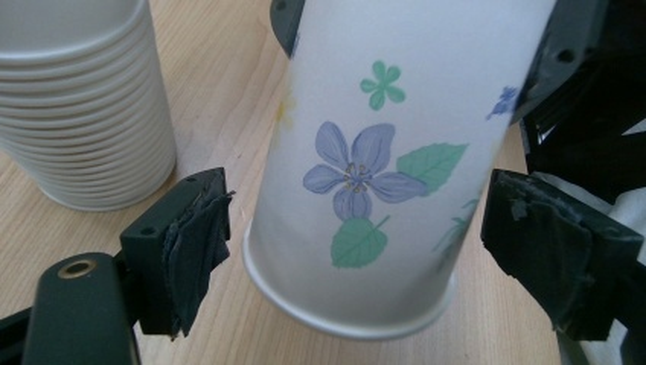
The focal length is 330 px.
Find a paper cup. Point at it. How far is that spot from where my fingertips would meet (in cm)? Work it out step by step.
Where the fingertips would meet: at (352, 188), depth ≈ 11.2 cm
Paper cup: at (409, 72), depth ≈ 6.5 cm
Ahead = object depth − fingertip depth = 6.5 − 11.2 = -4.7 cm
Right of the fingertips ≈ 0.7 cm
Down from the fingertips ≈ -2.4 cm
Total distance = √(ahead² + right² + down²) = √((-4.7)² + 0.7² + (-2.4)²) = 5.3 cm
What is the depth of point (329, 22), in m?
0.068
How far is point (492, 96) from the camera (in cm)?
6.7
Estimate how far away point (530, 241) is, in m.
0.075
